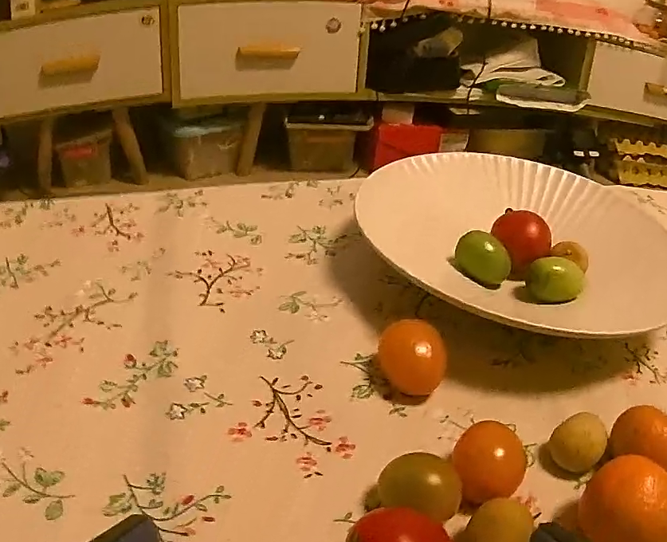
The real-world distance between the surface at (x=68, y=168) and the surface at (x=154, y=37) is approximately 35.0 cm.
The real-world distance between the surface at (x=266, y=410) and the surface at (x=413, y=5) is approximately 107.9 cm.
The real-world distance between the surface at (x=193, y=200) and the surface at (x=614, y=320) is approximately 28.7 cm.
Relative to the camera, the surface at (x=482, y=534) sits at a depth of 18.8 cm.
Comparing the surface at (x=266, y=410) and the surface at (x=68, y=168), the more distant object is the surface at (x=68, y=168).
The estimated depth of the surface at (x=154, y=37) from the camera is 106.8 cm.
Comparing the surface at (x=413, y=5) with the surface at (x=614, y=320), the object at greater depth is the surface at (x=413, y=5).
